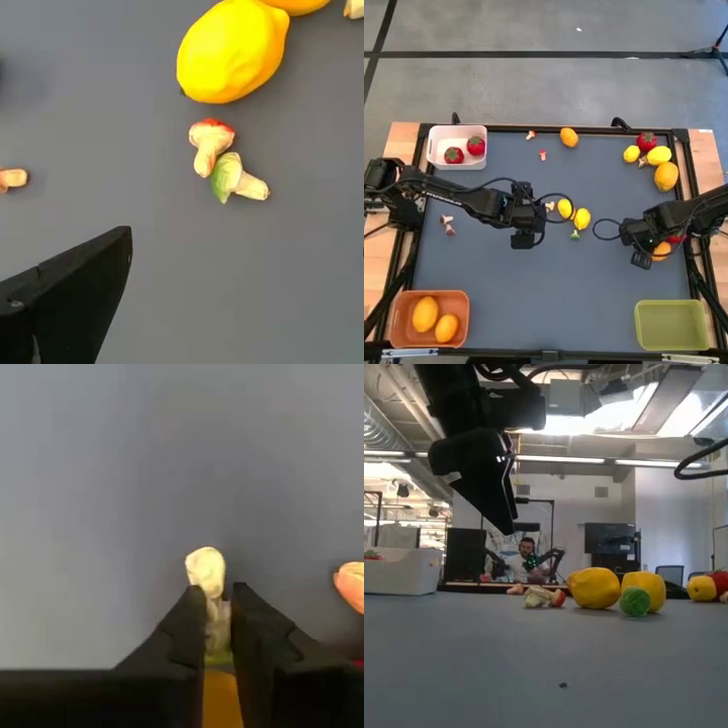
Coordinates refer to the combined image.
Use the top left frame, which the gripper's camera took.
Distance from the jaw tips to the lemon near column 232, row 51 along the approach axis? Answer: 0.09 meters
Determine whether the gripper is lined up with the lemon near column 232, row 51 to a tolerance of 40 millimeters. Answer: no
